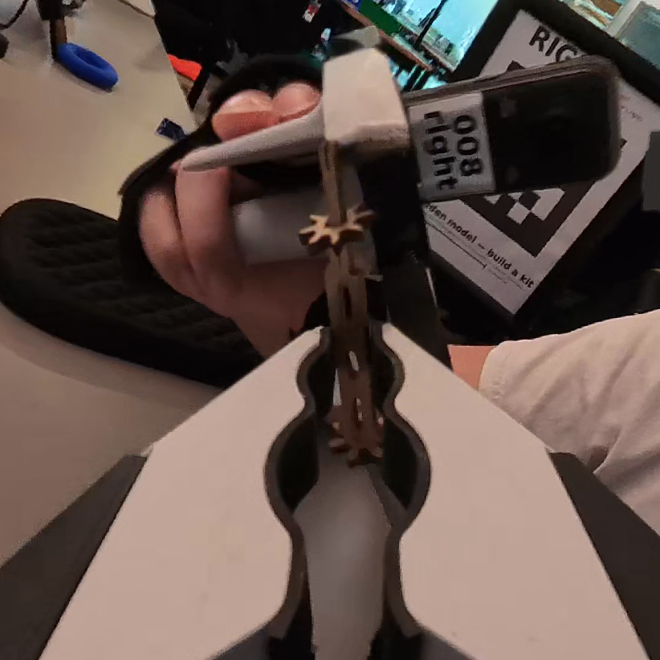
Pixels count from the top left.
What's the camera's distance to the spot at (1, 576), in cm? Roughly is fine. 8 cm, roughly.
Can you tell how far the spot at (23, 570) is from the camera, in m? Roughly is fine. The camera is 0.08 m from the spot at (23, 570).
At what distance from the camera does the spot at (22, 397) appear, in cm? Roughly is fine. Roughly 30 cm.
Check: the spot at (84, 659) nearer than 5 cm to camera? nope
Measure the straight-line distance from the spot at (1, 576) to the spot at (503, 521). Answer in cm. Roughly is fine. They're about 6 cm apart.
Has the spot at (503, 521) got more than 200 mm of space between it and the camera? nope
